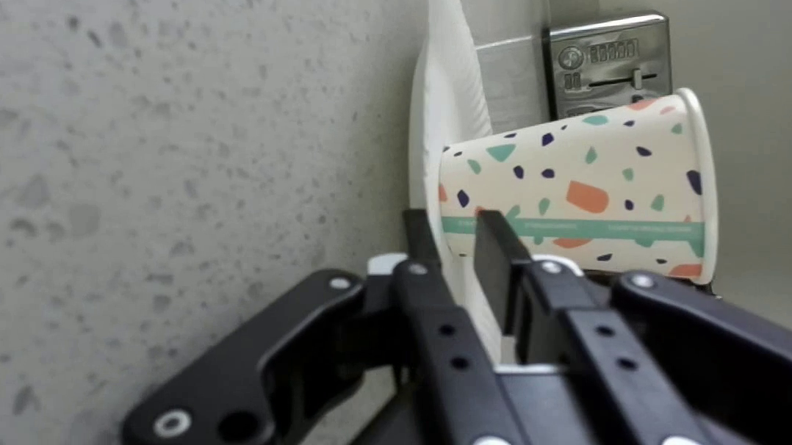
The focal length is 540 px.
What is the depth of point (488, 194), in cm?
21.5
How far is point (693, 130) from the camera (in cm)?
17.3
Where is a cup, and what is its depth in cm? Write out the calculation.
Position in the image: (574, 188)
Edge pixels: (438, 182), (716, 186)
Size in pixels = √((716 - 438)² + (186 - 182)²) = 278 px
Real size ≈ 9.6 cm
Distance = focal length × real size / size in pixels = 540 × 9.6 / 278 = 18.6 cm
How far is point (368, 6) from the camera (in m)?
0.205
